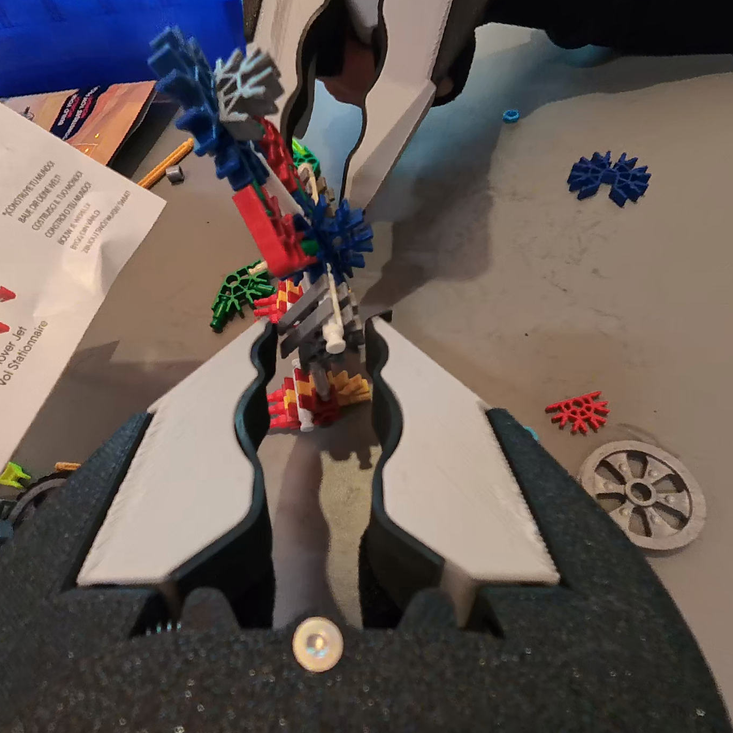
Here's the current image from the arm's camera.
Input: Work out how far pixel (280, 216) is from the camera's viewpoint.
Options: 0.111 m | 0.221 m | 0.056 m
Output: 0.111 m
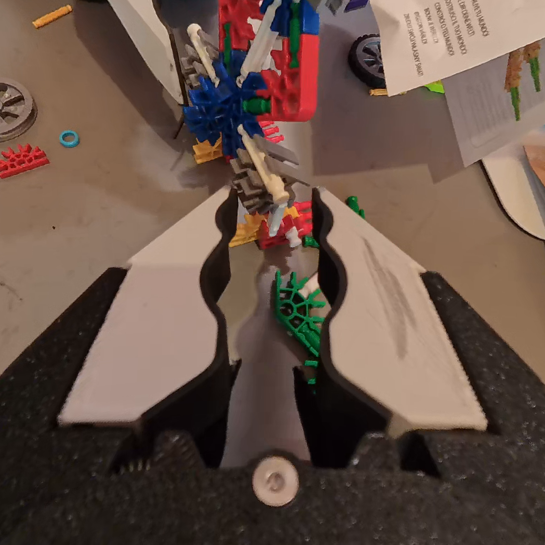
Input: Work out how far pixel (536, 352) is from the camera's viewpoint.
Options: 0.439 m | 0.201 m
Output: 0.201 m
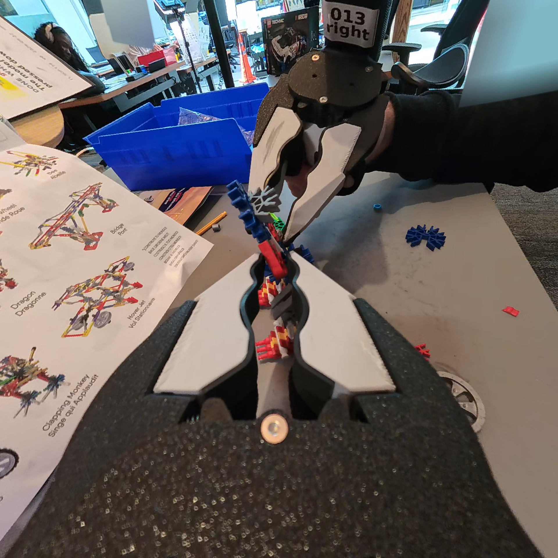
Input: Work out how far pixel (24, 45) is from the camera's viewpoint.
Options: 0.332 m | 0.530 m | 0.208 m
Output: 0.208 m
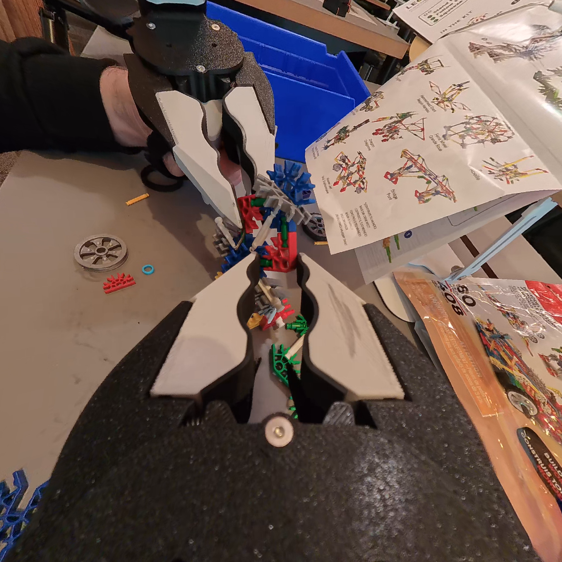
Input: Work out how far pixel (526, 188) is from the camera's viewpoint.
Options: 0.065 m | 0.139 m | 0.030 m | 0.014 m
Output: 0.139 m
